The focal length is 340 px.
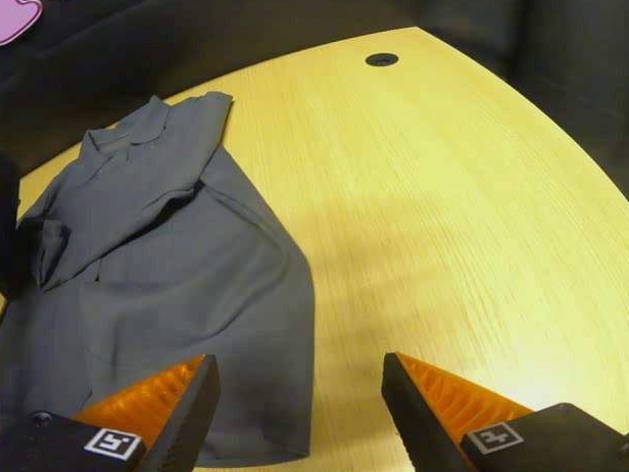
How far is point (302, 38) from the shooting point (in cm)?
50.3

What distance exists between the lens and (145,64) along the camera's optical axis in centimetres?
44.9

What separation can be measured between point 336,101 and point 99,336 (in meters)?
0.426

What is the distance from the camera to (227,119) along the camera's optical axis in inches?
18.40

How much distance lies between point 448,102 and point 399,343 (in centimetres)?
33.5

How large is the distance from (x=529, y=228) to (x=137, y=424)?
1.025 ft

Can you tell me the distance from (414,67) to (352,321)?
1.417 feet

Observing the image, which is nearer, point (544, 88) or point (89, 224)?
point (89, 224)

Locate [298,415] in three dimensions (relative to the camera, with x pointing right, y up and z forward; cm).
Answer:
(-0.9, -15.2, 21.0)

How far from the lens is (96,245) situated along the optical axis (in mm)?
356

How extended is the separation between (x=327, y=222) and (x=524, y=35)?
0.629 meters

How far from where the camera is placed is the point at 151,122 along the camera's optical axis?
507 millimetres

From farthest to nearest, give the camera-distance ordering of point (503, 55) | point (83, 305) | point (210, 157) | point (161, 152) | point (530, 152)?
point (503, 55)
point (161, 152)
point (210, 157)
point (530, 152)
point (83, 305)

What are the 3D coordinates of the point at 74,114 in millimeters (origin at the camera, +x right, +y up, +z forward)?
(-485, 276, 490)

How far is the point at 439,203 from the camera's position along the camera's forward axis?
290 mm

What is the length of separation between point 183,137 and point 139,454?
1.545 feet

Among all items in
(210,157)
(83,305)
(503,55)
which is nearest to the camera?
(83,305)

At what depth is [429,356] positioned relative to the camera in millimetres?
219

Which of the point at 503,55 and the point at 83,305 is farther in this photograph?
the point at 503,55

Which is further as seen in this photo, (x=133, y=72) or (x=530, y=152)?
(x=133, y=72)

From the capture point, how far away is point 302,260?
0.930ft

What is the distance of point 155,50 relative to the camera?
429mm

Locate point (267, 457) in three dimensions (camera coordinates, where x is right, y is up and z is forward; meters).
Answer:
(-0.031, -0.189, 0.192)
